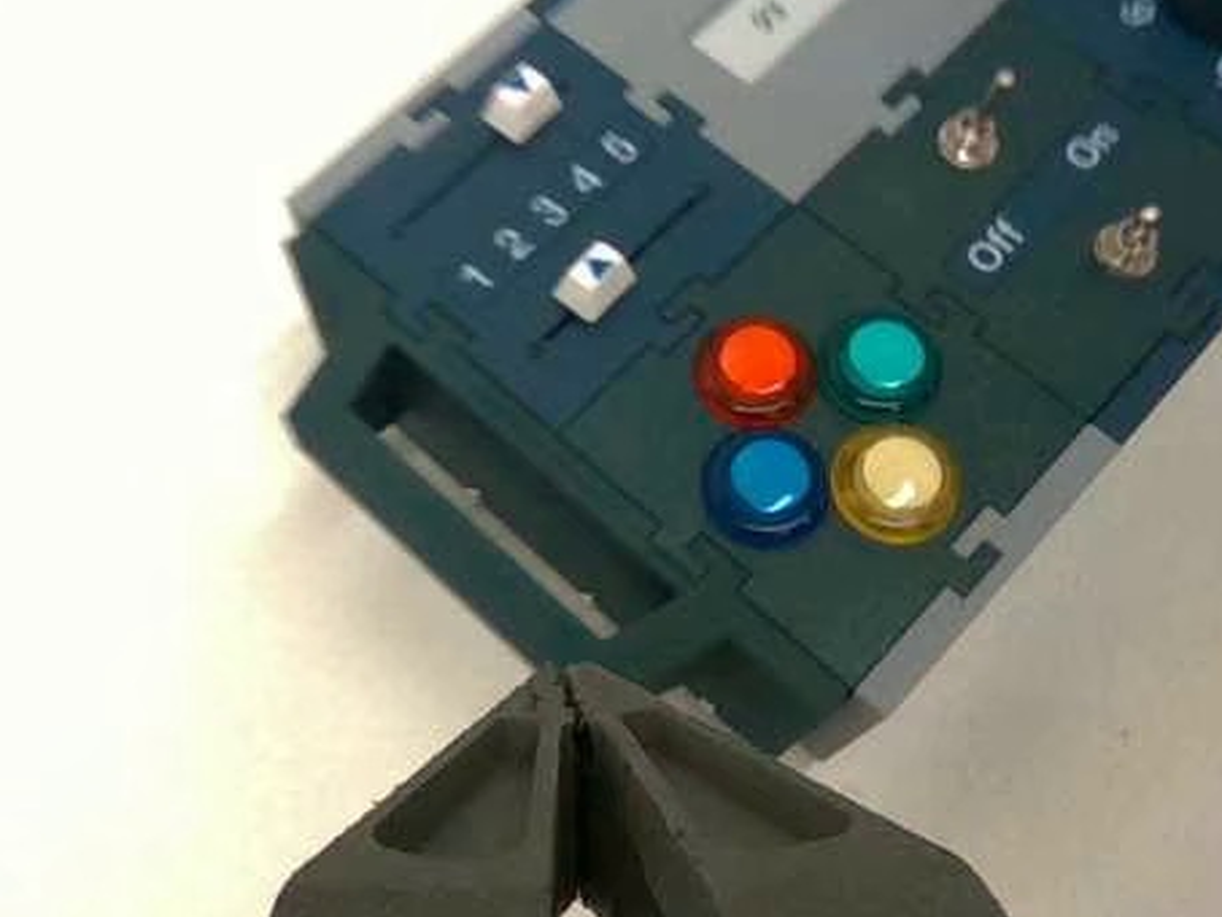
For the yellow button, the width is 3.1 cm.
